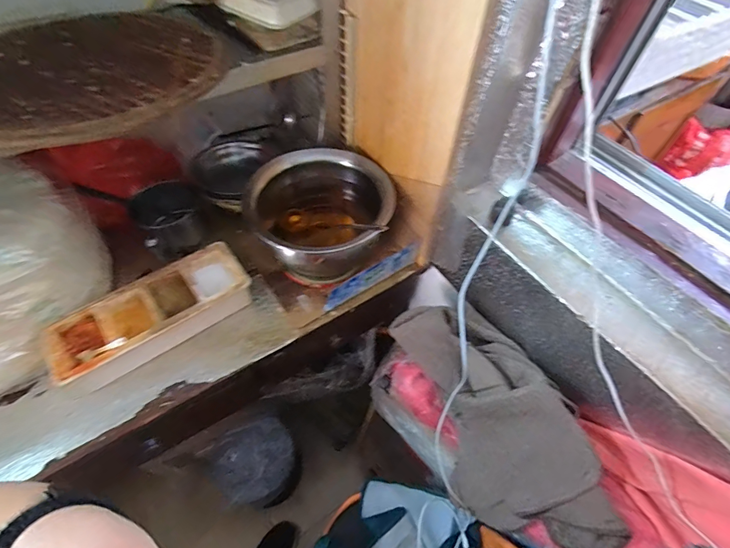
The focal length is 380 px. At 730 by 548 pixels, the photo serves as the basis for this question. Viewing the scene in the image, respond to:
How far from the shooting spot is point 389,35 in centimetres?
55.5

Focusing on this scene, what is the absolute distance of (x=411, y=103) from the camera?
22.78 inches

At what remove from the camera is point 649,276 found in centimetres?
48.0

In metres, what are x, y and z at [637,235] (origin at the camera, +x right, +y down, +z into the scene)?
(0.364, -0.051, 0.507)

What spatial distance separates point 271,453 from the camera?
3.420ft

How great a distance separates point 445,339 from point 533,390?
0.15m

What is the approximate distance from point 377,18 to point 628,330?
0.56m

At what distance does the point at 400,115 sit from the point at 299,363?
0.51m

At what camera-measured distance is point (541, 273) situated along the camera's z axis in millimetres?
542

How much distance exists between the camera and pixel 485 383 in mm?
606

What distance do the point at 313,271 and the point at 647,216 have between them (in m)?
0.52

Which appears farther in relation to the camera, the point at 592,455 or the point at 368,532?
the point at 368,532

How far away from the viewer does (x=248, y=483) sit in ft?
3.29

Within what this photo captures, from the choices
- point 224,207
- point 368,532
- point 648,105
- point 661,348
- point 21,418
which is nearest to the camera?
point 661,348

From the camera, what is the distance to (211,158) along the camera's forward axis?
84.2 centimetres

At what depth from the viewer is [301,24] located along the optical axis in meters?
0.61

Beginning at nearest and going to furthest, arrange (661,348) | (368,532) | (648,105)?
(661,348) < (368,532) < (648,105)

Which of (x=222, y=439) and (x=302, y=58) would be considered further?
(x=222, y=439)

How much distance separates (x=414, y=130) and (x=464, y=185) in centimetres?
12.0

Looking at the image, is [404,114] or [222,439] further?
[222,439]

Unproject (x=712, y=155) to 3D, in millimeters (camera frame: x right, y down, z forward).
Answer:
(1273, -435, 1393)

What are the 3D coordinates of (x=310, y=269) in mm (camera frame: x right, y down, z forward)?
(-102, -9, 708)

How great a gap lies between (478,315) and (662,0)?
19.92 inches
